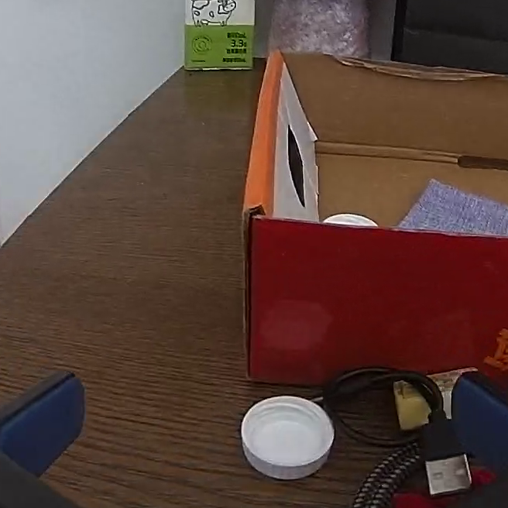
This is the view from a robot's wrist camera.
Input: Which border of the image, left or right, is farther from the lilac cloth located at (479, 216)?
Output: left
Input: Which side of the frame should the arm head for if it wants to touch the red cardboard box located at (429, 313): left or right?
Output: right
